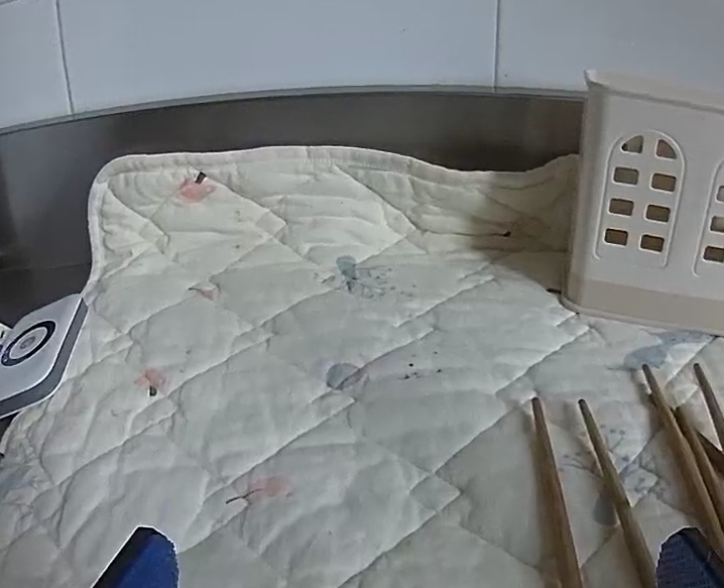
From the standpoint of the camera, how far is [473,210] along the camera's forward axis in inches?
16.85

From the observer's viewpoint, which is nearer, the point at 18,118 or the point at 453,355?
the point at 453,355

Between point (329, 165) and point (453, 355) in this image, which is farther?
point (329, 165)

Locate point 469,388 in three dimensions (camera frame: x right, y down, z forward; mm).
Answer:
(54, 48, 309)

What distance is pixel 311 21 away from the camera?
1.361 feet

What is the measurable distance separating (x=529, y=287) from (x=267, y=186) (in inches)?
7.68

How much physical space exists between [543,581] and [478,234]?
11.09 inches

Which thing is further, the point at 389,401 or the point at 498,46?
the point at 498,46

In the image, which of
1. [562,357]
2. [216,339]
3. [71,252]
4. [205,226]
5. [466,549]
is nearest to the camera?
[466,549]

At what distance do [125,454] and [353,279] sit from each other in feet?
0.634

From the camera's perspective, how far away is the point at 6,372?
0.325 m

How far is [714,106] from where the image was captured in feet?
0.935

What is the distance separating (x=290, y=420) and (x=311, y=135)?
0.219 metres

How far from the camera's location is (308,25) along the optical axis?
16.39 inches

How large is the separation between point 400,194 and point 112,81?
0.798 feet

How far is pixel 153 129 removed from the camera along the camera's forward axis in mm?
438

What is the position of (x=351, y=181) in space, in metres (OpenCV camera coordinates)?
(-0.008, -0.080, 0.433)

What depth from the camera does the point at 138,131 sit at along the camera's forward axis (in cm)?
43.9

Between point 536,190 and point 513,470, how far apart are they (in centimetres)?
22.4

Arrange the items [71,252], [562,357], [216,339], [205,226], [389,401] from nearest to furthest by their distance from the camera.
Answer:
[389,401] < [562,357] < [216,339] < [205,226] < [71,252]

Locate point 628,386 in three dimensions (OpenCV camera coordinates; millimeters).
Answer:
(141, 47, 305)

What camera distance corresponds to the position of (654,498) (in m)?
0.238

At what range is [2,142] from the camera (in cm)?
44.5
